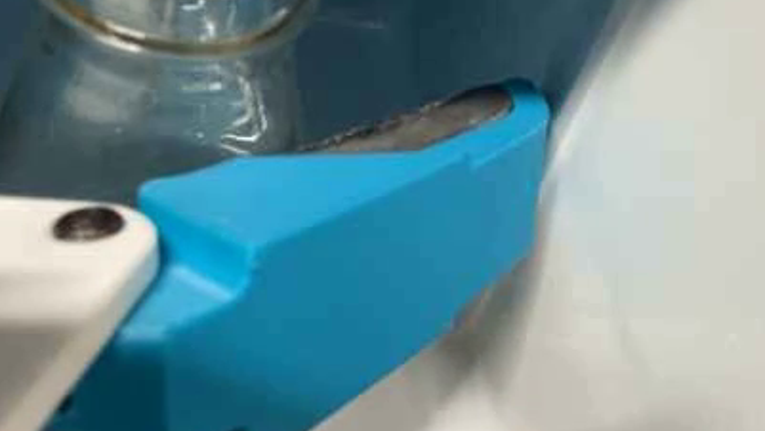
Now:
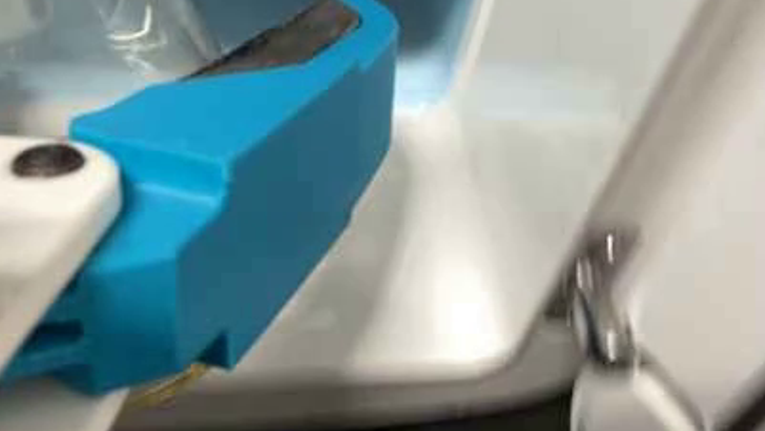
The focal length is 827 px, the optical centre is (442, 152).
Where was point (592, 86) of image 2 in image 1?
[624, 322]
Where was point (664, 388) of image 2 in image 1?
out of view
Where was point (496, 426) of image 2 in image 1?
out of view
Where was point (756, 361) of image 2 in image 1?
out of view
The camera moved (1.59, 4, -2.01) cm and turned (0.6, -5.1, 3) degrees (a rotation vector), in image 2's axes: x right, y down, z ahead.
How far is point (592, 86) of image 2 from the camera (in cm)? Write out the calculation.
Same point in image 1: (624, 322)
Lens distortion: small
With the camera's turn undone = (624, 322) rotated by (-0.6, 5.1, -3) degrees = (713, 323)
Shift in y = 323 − 86 = 237 px
Pixels from centre = 323 − 152 = 171 px
Depth = (focal length × move down − pixels from centre × move ahead) ÷ shift = (827 × 4 − 171 × (-2.01)) ÷ 237 = (3308 − (-343.71)) ÷ 237 = 3651.71 ÷ 237 = 15.4 cm
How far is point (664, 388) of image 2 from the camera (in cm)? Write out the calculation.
Same point in image 1: out of view, so can't triangulate
Estimated depth ≈ 16.0 cm
